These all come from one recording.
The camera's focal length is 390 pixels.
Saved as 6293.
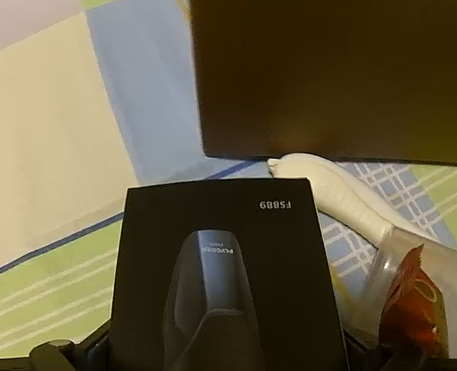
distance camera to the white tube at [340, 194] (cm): 19.3
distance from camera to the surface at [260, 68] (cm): 14.8
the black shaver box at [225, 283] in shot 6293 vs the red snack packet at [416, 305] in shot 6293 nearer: black shaver box
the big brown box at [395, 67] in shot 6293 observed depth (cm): 14.3
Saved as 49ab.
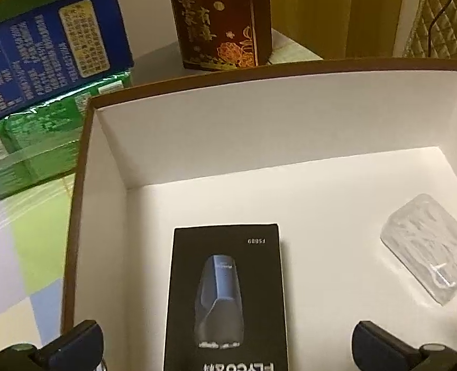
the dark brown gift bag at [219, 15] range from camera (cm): 42.4
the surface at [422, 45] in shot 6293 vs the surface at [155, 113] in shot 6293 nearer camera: surface at [422, 45] in shot 6293
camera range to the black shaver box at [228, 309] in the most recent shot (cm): 25.2
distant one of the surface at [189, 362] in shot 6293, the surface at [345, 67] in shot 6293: surface at [345, 67] in shot 6293
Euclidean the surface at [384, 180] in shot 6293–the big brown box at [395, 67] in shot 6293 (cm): 8.5
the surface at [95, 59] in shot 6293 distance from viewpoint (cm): 24.9
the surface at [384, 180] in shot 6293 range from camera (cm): 21.2
